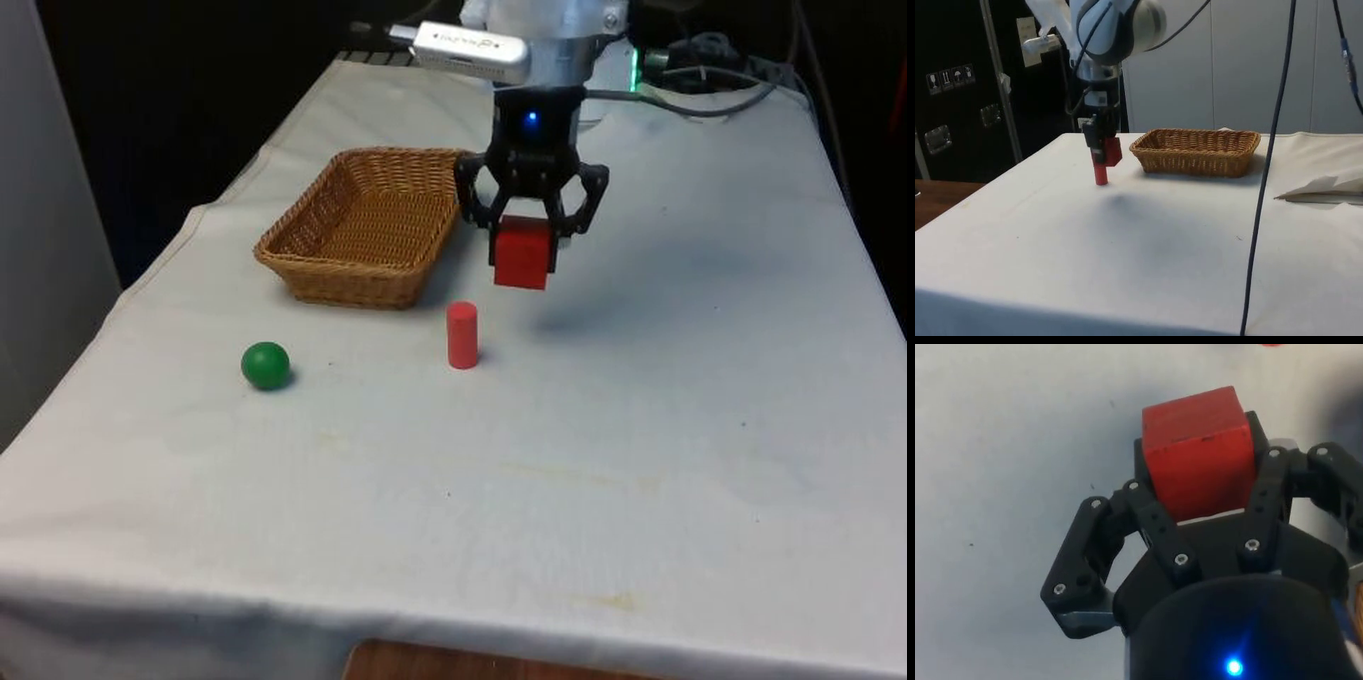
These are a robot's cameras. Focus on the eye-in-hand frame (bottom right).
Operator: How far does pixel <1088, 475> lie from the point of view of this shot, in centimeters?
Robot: 36.3 cm
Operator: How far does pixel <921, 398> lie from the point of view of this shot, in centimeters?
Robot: 32.3 cm
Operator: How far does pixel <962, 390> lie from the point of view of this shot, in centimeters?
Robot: 32.1 cm
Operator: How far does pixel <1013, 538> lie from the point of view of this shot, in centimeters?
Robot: 39.5 cm
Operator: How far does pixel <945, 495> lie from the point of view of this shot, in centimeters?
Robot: 36.8 cm
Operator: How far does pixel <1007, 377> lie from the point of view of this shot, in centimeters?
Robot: 31.8 cm
